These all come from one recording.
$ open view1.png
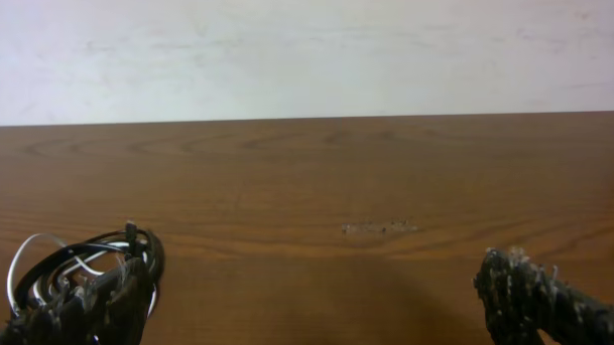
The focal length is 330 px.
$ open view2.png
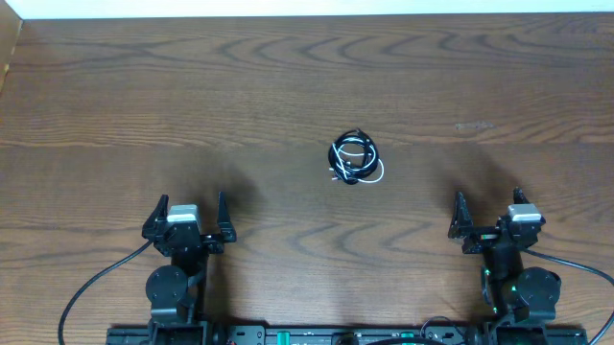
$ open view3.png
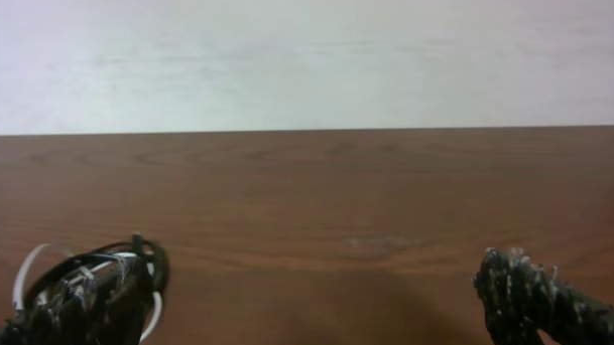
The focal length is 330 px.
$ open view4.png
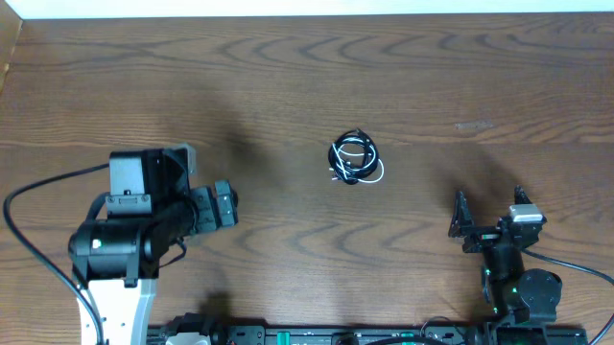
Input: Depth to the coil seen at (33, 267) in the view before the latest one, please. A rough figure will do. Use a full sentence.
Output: The camera is separated from the coil seen at (33, 267) in the view before the latest one by 345mm.
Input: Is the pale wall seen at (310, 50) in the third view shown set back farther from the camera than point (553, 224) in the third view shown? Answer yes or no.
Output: yes
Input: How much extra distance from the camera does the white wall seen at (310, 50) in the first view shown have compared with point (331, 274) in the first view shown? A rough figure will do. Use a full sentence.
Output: Depth-wise, the white wall seen at (310, 50) in the first view shown exceeds point (331, 274) in the first view shown by 252mm.
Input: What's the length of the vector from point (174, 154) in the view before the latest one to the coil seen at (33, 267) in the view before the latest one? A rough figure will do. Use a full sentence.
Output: The vector from point (174, 154) in the view before the latest one to the coil seen at (33, 267) in the view before the latest one has a length of 258mm.
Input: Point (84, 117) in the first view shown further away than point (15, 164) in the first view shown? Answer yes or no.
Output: yes
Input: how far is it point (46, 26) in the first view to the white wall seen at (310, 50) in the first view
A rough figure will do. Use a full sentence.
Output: The 3D distance between point (46, 26) in the first view and the white wall seen at (310, 50) in the first view comes to 456mm.
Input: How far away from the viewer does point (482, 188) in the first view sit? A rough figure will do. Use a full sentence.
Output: The camera sees point (482, 188) in the first view at a depth of 406mm.
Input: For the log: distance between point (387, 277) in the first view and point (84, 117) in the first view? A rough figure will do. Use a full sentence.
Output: The direct distance between point (387, 277) in the first view and point (84, 117) in the first view works out to 652mm.
